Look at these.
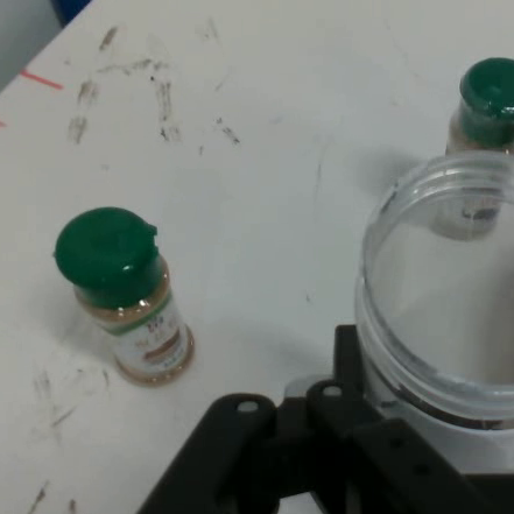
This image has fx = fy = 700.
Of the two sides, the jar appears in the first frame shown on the left.
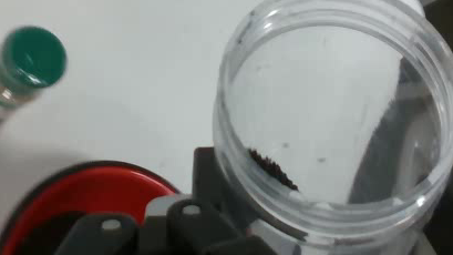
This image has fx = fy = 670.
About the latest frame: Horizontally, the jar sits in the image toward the right.
